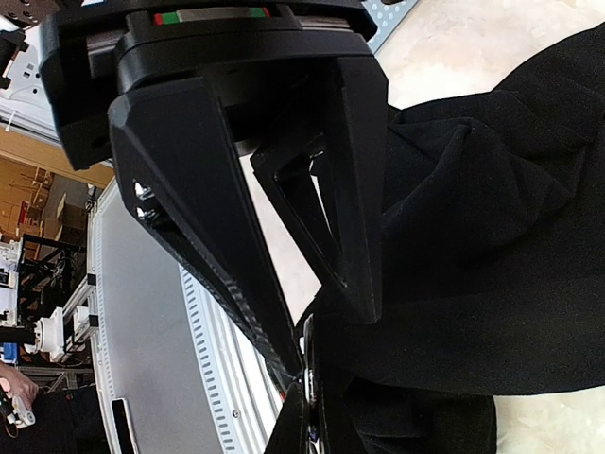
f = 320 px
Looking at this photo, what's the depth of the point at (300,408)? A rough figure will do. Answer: The point at (300,408) has a depth from the camera of 8 centimeters.
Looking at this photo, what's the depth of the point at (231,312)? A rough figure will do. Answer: The point at (231,312) has a depth from the camera of 10 centimeters.
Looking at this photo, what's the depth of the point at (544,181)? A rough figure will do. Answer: The point at (544,181) has a depth from the camera of 19 centimeters.
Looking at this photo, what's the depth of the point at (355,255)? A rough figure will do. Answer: The point at (355,255) has a depth from the camera of 10 centimeters.
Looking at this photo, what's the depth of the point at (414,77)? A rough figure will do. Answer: The point at (414,77) has a depth from the camera of 33 centimeters.
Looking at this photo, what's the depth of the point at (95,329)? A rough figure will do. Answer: The point at (95,329) has a depth from the camera of 64 centimeters.
